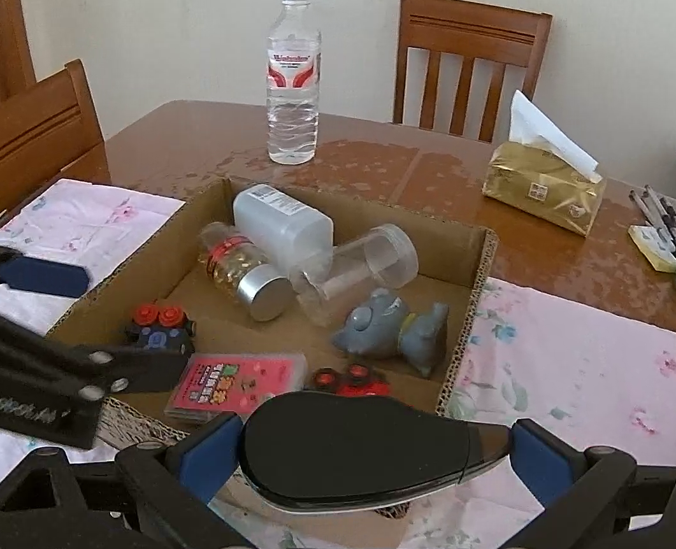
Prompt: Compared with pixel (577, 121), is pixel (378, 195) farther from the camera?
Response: No.

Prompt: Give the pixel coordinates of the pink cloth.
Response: (573, 366)

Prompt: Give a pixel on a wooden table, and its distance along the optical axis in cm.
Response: (394, 175), 56.8 centimeters

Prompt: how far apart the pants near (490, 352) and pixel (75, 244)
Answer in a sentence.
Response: I don't see the pants anywhere in the frame.

